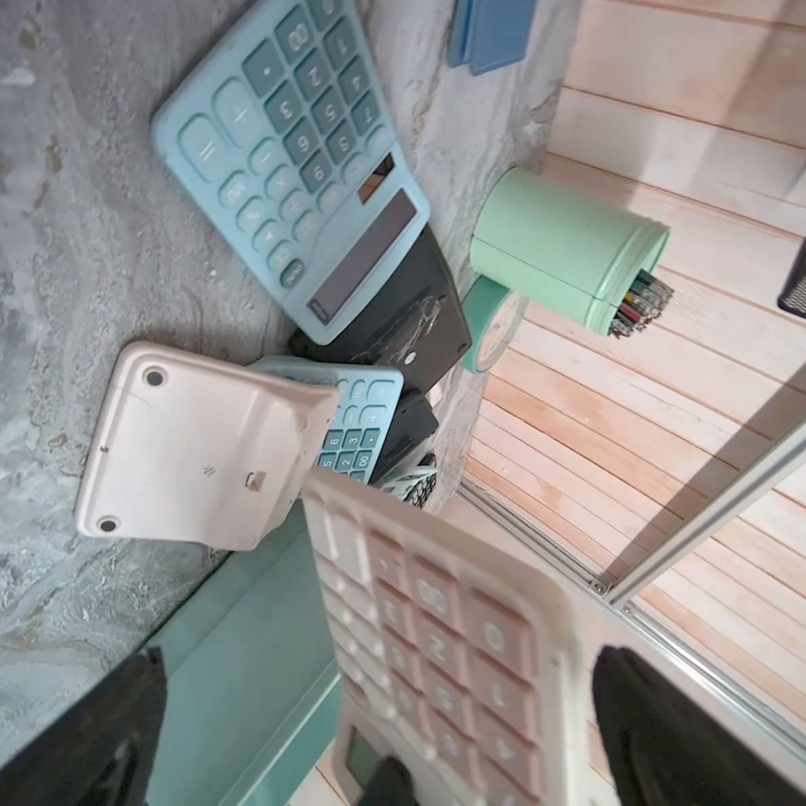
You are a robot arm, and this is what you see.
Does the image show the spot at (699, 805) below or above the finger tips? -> Below.
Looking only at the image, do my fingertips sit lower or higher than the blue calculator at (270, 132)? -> Lower.
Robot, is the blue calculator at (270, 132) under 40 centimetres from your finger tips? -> Yes.
